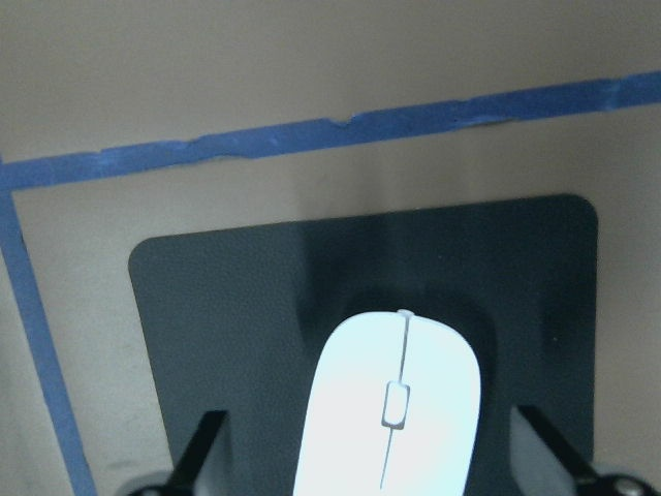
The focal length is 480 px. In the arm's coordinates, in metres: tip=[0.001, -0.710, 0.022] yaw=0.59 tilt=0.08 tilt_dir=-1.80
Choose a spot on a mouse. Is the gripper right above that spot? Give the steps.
Mouse: at (394, 412)
Spot straight below the gripper: (367, 421)
Offset right in the picture ≈ 0.009 m
Offset up in the picture ≈ 0.003 m
Picture right, in the arm's axes = (cos(yaw), sin(yaw)) = (cos(0.59), sin(0.59)) = (0.831, 0.556)
Picture up, in the arm's axes = (-sin(yaw), cos(yaw)) = (-0.556, 0.831)
Move = offset right × picture right + offset up × picture up = 0.009 × (0.831, 0.556) + 0.003 × (-0.556, 0.831) = (0.006, 0.007) m
Goal = tip + move = (0.001, -0.710) + (0.006, 0.007) = (0.007, -0.703) m
Length of the move = √(0.006² + 0.007²) = 0.009 m
Lined up (within 0.02 m)? 0.009 < 0.02, so yes
